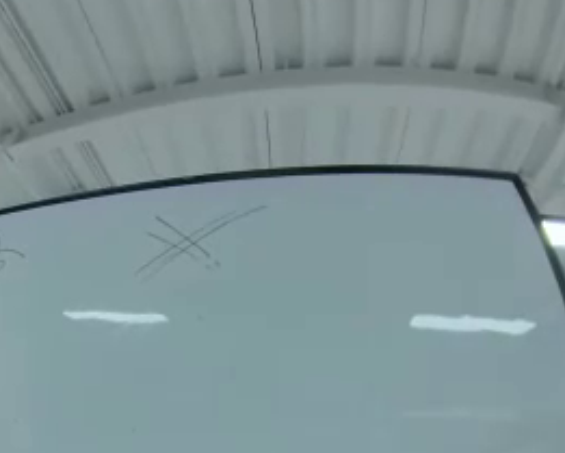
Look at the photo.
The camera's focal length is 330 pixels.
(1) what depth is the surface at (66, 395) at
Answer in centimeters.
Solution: 33.4 centimeters
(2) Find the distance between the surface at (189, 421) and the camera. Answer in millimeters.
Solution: 324 millimeters
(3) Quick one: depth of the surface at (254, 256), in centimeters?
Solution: 49.0 centimeters
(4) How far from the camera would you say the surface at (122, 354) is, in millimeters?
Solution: 381 millimeters
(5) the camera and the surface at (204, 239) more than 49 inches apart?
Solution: no
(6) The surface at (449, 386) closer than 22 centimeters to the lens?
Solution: no
